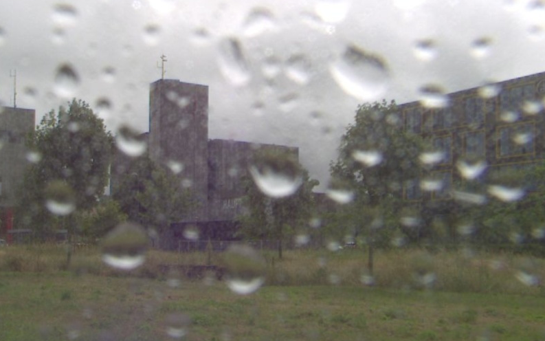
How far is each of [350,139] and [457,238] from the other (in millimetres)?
41483

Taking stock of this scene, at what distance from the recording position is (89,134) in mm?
25457

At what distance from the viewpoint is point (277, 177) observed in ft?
125

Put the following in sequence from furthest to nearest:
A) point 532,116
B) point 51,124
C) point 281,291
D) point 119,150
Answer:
point 532,116, point 119,150, point 51,124, point 281,291

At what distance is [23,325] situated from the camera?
964 centimetres

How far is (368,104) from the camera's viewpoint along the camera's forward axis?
21.1m

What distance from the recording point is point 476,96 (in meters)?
69.0

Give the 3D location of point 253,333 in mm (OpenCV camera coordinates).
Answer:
(-278, 2271, 9743)

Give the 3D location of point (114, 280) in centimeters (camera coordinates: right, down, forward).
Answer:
(-520, 349, 2159)

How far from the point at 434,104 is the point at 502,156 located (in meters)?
9.77

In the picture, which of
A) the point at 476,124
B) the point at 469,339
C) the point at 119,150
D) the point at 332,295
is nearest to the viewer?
the point at 469,339

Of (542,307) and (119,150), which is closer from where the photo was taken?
(542,307)

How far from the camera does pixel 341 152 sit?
70.2 feet

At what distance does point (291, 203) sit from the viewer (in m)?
37.5

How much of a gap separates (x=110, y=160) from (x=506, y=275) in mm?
15011

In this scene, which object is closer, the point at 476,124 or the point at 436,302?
the point at 436,302

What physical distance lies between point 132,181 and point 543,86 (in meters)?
37.1

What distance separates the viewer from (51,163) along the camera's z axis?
24.7 metres

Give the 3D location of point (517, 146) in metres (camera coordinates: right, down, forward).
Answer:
(21.77, -1.97, 64.93)

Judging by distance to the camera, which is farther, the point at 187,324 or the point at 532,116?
the point at 532,116

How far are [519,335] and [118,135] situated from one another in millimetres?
19818

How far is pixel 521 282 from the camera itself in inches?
874

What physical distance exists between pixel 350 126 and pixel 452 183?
169 ft
